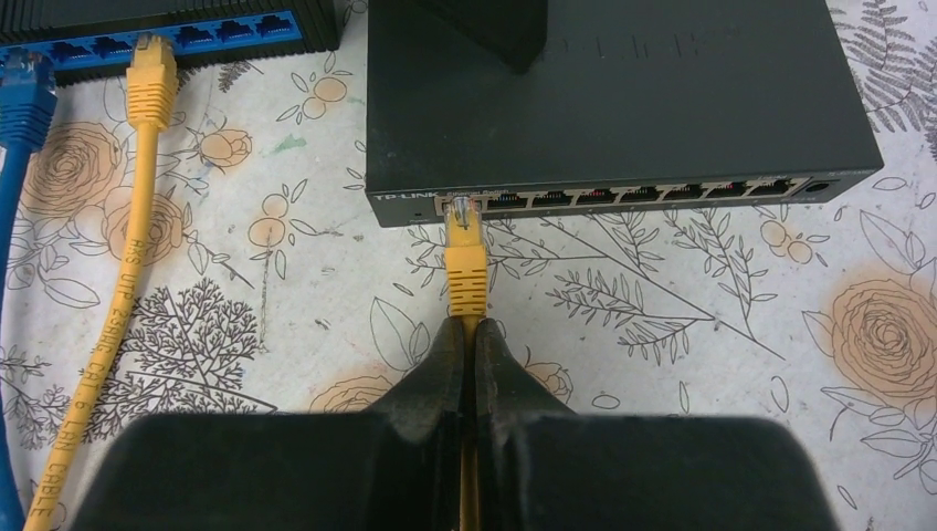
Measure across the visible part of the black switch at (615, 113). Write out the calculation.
Actual size ≈ 15.8 cm
Opposite edges: (367, 113), (865, 113)
Size in the image = 865 − 367 = 498 px
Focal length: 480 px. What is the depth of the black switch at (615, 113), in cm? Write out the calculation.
Distance = focal length × actual size ÷ size in the image = 480 × 15.8 ÷ 498 = 15.2 cm
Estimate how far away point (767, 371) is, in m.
0.15
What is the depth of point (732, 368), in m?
0.15
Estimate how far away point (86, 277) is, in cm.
15.9
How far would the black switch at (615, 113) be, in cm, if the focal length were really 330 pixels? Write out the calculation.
Distance = focal length × actual size ÷ size in the image = 330 × 15.8 ÷ 498 = 10.5 cm
